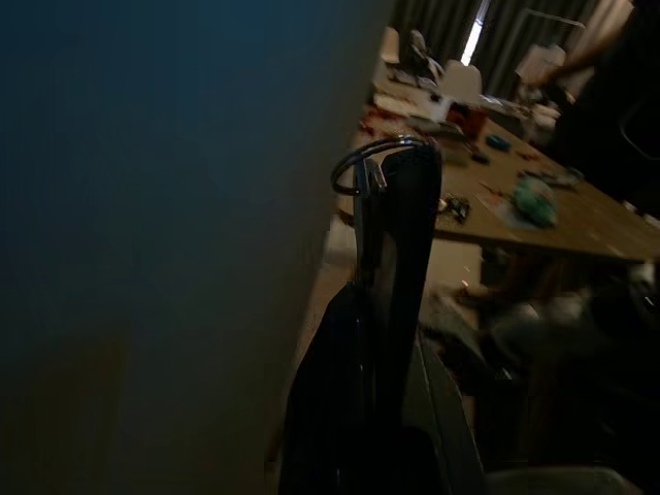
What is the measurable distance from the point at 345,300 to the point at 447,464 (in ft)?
0.124

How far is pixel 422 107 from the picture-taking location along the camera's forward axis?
1171 mm

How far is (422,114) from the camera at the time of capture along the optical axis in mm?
1093

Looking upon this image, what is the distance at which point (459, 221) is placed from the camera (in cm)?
63.3

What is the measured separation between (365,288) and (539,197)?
2.349 ft

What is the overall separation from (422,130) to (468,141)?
0.111 meters

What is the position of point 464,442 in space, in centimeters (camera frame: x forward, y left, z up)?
(6.7, -2.1, -3.1)

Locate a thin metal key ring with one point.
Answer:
[337,172]

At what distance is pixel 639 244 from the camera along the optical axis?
2.488 feet

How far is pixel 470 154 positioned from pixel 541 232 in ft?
0.898

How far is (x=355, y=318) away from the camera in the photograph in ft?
0.274

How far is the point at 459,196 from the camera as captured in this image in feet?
2.360

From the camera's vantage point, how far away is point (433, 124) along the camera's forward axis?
0.955 metres

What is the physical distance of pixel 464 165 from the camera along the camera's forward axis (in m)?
0.867

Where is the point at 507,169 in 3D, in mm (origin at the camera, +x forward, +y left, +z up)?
(910, -380, 179)
